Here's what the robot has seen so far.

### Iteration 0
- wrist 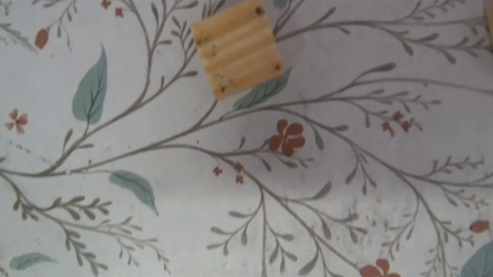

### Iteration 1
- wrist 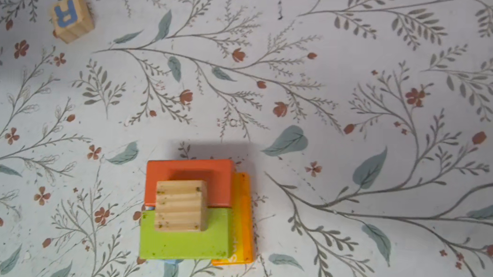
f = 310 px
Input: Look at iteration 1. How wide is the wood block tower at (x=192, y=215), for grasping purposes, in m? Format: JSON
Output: {"estimate_m": 0.033}
